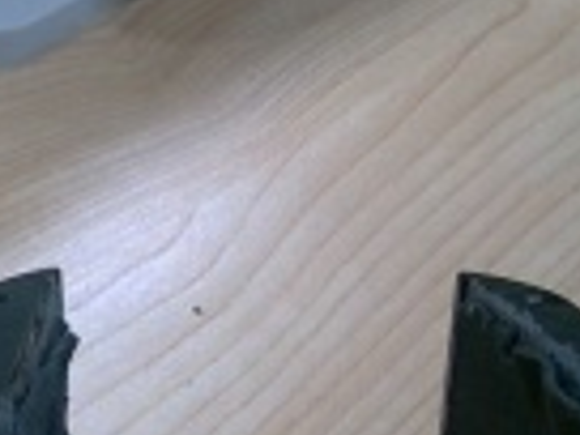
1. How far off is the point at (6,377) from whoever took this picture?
Its depth is about 7.9 cm.
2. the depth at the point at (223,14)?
Maybe 25.2 cm.
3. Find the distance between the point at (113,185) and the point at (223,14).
Around 6.7 cm.
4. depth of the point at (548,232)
That's 26.6 cm.
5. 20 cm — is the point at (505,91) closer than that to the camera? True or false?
false
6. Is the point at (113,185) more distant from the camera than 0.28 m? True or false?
false
